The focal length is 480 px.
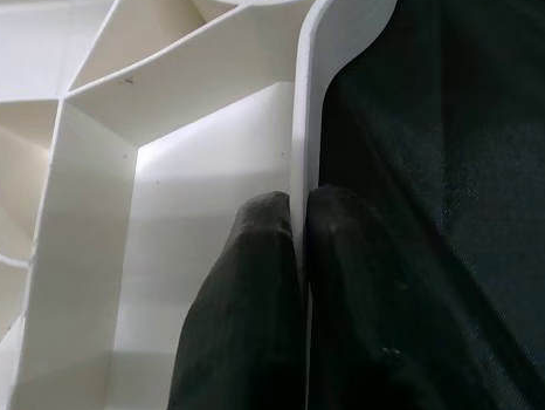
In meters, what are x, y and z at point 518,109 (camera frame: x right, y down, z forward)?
(0.059, -0.023, 0.114)

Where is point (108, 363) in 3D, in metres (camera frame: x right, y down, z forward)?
(-0.046, 0.044, 0.134)

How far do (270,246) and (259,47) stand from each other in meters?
0.070

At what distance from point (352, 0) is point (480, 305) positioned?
0.075 metres

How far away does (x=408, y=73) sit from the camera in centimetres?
12.1

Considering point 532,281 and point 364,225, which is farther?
point 532,281

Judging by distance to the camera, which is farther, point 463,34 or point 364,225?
point 463,34

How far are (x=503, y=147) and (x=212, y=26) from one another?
0.077m

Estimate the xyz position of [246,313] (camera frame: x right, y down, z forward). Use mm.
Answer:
(-3, 14, 62)

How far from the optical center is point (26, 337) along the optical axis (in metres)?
0.110

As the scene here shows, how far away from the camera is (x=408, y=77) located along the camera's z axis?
4.74 inches

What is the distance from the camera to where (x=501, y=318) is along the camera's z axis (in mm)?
107

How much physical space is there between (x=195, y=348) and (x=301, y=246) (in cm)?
2.8

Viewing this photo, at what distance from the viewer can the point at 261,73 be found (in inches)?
5.17

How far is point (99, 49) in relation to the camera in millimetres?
132

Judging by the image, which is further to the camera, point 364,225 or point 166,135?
point 166,135

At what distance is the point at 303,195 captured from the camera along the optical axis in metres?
0.087

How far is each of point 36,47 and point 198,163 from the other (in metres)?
0.086

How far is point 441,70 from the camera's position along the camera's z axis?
0.120 metres

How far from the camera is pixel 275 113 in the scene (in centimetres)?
13.5
